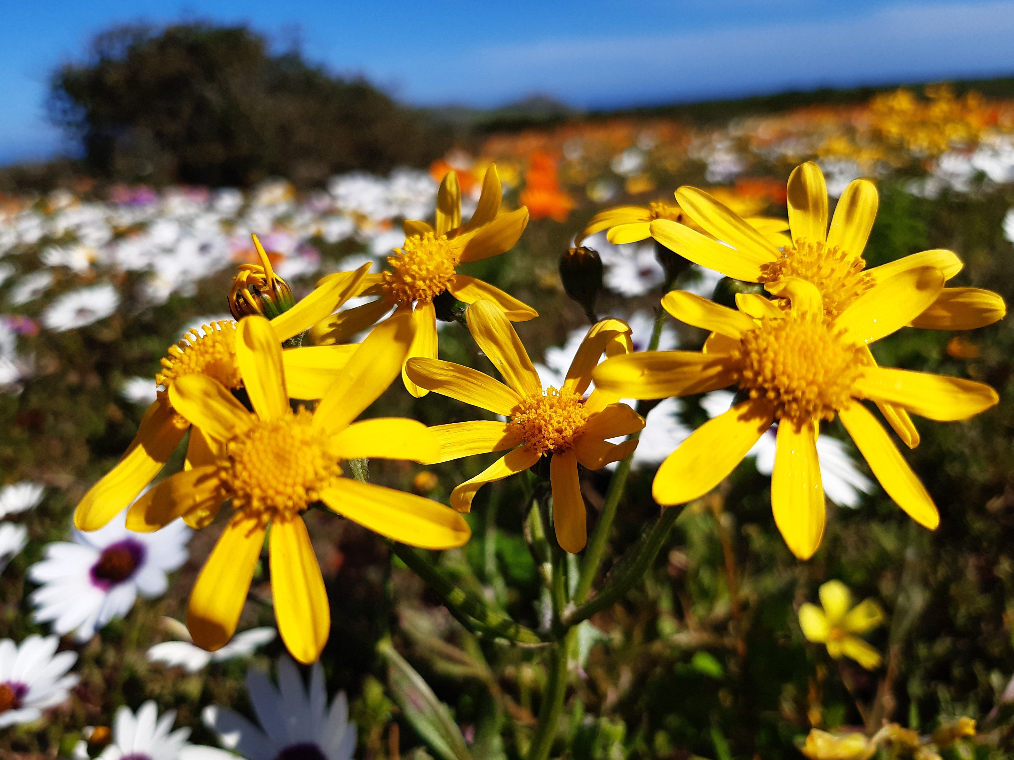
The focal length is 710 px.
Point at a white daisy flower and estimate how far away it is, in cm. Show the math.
Pixel: (827, 453)
Endpoints: (700, 402), (868, 491)
Size in the image = sqrt((868 - 700)**2 + (491 - 402)**2) = 190 px
Actual size ~ 3.5 cm
Depth = focal length * actual size / size in the image = 710 * 3.5 / 190 = 13.1 cm
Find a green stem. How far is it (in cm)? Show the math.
Pixel: (466, 601)
Endpoints: (385, 541), (544, 645)
Size in the image = sqrt((544 - 385)**2 + (645 - 541)**2) = 190 px
Actual size ~ 2.1 cm
Depth = focal length * actual size / size in the image = 710 * 2.1 / 190 = 7.8 cm
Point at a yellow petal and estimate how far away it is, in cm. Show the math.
Pixel: (298, 590)
Endpoints: (286, 520), (311, 663)
Size in the image = sqrt((311 - 286)**2 + (663 - 520)**2) = 145 px
Actual size ~ 1.4 cm
Depth = focal length * actual size / size in the image = 710 * 1.4 / 145 = 6.9 cm
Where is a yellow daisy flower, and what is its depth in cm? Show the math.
Pixel: (796, 394)
Endpoints: (599, 387), (994, 391)
Size in the image = sqrt((994 - 599)**2 + (391 - 387)**2) = 395 px
Actual size ~ 3.9 cm
Depth = focal length * actual size / size in the image = 710 * 3.9 / 395 = 7.0 cm
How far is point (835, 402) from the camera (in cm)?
7.0
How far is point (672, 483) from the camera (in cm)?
6.6
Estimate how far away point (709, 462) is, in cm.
6.8
